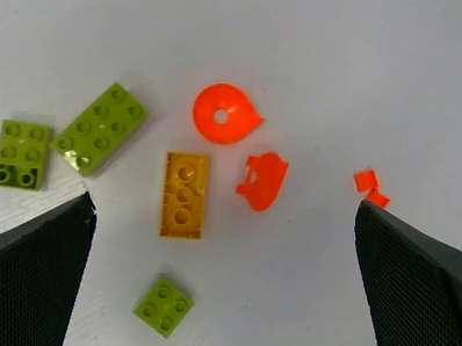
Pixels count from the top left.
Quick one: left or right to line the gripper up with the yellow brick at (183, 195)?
left

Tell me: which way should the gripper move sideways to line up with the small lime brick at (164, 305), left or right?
left

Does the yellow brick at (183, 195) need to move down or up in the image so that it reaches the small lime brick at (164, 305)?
down

